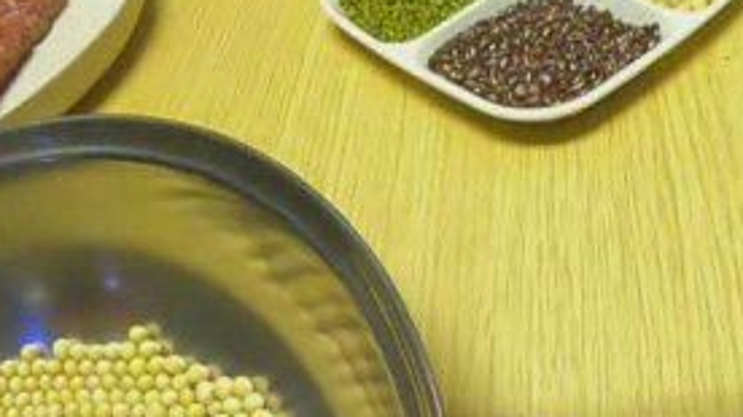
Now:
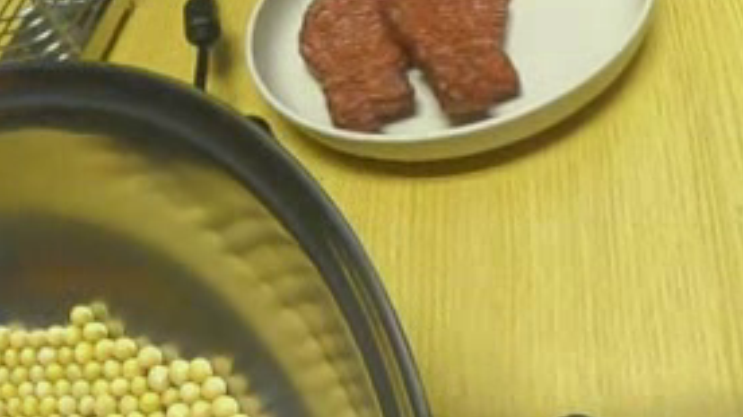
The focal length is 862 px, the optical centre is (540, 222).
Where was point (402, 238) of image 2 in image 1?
out of view
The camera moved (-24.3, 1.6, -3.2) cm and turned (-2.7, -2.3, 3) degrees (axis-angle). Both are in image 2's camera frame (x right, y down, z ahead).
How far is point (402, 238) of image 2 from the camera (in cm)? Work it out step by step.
Same point in image 1: out of view, so can't triangulate
Estimated depth: about 36.2 cm
